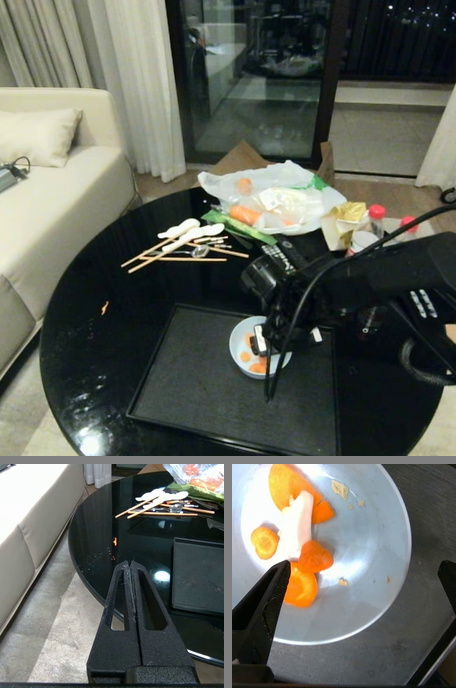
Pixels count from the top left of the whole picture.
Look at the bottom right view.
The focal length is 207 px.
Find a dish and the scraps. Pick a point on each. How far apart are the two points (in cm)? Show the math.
Dish: at (351, 540), depth ≈ 15.7 cm
Scraps: at (302, 587), depth ≈ 14.8 cm
Gap in the image plane ≈ 5.0 cm
Depth gap = 15.7 - 14.8 = 0.9 cm
Total distance = √(gap in the image plane² + depth gap²) = √(5.0² + 0.9²) = 5.1 cm
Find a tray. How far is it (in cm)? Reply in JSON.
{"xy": [448, 523], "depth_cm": 15.3}
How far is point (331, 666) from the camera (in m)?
0.202
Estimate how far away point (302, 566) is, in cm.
14.7
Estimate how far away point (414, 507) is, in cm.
14.8
